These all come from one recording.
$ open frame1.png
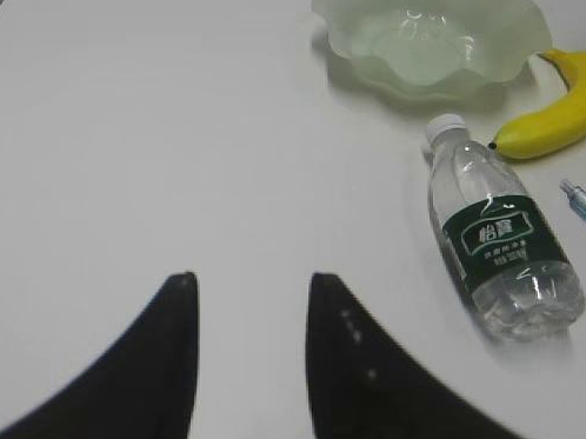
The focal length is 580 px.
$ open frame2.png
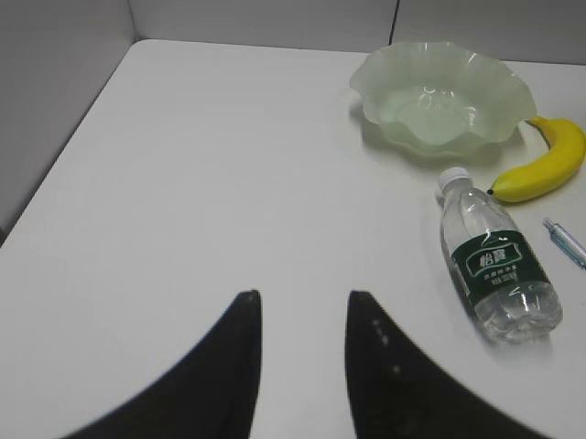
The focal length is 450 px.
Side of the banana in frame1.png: right.
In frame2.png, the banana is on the right.
